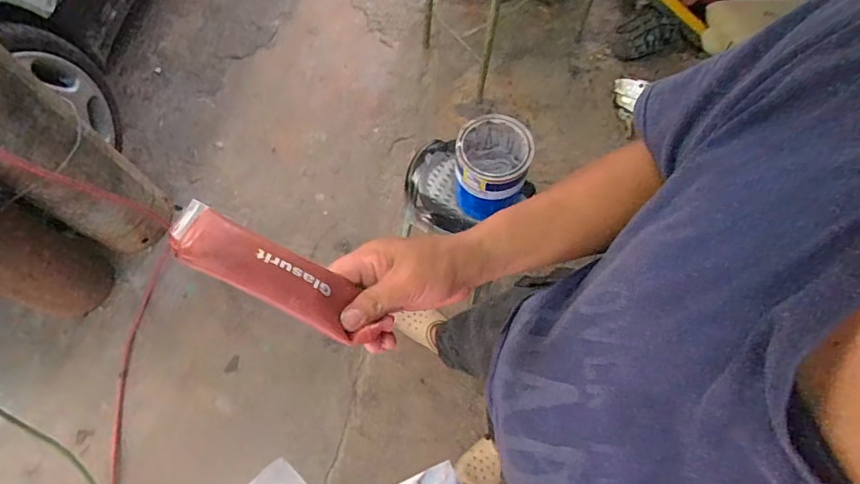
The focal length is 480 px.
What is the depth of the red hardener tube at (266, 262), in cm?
34.3
